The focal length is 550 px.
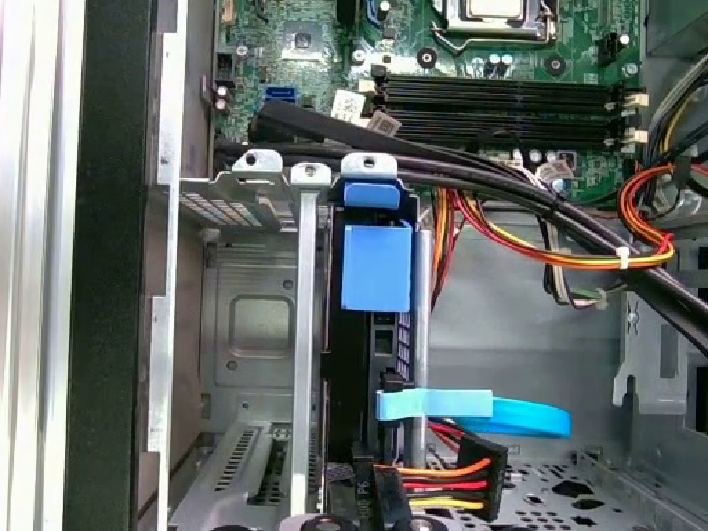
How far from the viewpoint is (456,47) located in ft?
1.027

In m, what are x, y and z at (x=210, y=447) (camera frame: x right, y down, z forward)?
(-0.079, 0.100, 0.293)

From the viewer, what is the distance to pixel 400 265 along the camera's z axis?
0.547 ft

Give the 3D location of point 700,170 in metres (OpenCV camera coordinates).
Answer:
(0.172, -0.047, 0.276)

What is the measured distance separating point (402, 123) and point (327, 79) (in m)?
0.050

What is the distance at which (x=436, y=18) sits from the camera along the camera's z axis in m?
0.315

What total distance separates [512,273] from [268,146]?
0.543 ft

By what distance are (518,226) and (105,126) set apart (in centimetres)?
24.6

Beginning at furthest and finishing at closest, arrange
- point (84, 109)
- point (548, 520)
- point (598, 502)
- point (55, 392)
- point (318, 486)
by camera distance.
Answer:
point (55, 392)
point (598, 502)
point (548, 520)
point (318, 486)
point (84, 109)

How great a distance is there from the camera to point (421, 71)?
314 mm

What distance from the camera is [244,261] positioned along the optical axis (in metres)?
0.314

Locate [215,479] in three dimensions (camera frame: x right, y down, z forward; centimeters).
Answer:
(-5.6, 8.7, 21.8)

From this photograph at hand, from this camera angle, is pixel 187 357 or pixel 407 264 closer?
pixel 407 264

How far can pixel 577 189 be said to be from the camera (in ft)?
1.038

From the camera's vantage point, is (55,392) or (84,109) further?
(55,392)

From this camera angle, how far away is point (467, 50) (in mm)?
316

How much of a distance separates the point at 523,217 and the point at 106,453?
0.854 feet

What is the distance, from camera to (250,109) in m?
0.305

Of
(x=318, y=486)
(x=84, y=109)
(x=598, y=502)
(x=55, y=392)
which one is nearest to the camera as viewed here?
(x=84, y=109)

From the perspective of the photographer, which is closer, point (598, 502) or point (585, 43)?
point (598, 502)

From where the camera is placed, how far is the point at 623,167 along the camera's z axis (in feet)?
1.045

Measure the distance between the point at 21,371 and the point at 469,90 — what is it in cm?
30.5

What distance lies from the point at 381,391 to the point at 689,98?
26.7 cm
